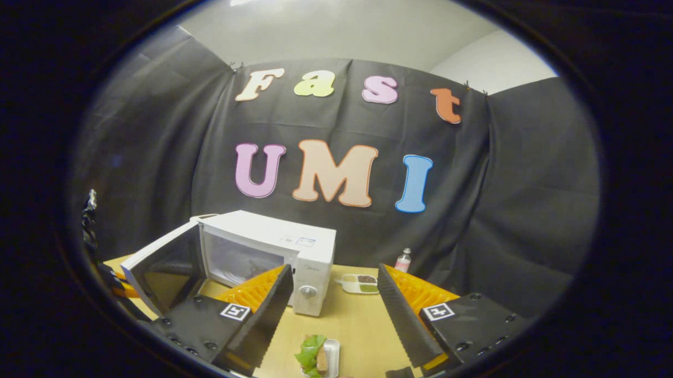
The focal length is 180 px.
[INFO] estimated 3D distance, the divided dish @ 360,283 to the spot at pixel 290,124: 93.1 cm
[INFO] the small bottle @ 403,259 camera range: 68.8 cm
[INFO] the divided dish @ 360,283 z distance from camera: 65.7 cm
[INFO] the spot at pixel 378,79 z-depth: 80.2 cm
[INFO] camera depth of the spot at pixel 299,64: 83.9 cm
